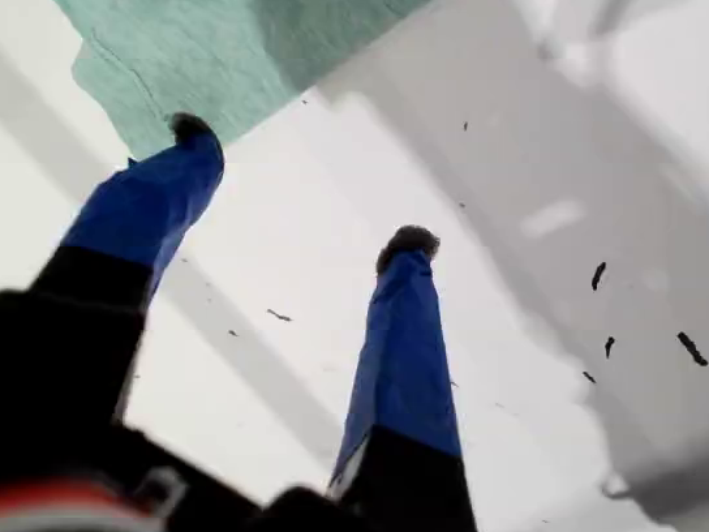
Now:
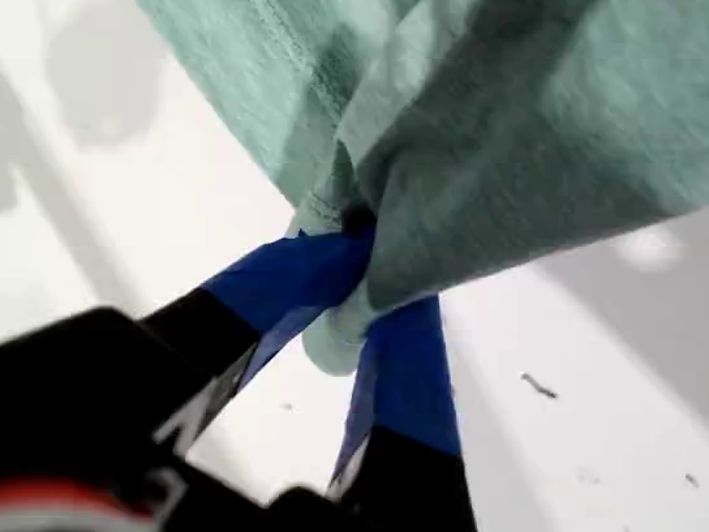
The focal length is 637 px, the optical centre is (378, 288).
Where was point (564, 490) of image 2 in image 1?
[290, 351]
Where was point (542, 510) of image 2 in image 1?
[287, 371]
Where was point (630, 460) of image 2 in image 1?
[307, 314]
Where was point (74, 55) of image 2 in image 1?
out of view
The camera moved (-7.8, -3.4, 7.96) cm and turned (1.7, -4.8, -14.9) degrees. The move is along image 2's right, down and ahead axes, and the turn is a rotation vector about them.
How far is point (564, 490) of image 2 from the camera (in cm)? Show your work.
Match in image 1: (290, 351)
Lens distortion: small
Without the rotation = (290, 351) rotated by (-1.7, 4.8, 14.9) degrees = (328, 352)
Shift in x = 328 - 564 = -236 px
Pixels from centre = 328 - 378 = -50 px
Depth = (focal length × move right - pixels from centre × move ahead) / shift = (637 × (-7.8) - (-50) × 7.96) / (-236) = (-4968.6 - (-398)) / (-236) = -4570.6 / (-236) = 19.4 cm
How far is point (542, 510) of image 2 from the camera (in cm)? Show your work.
Match in image 1: (287, 371)
Lens distortion: small
Without the rotation = (287, 371) rotated by (-1.7, 4.8, 14.9) degrees = (320, 370)
Shift in x = 320 - 542 = -222 px
Pixels from centre = 320 - 378 = -58 px
Depth = (focal length × move right - pixels from centre × move ahead) / shift = (637 × (-7.8) - (-58) × 7.96) / (-222) = (-4968.6 - (-461.68)) / (-222) = -4506.92 / (-222) = 20.3 cm
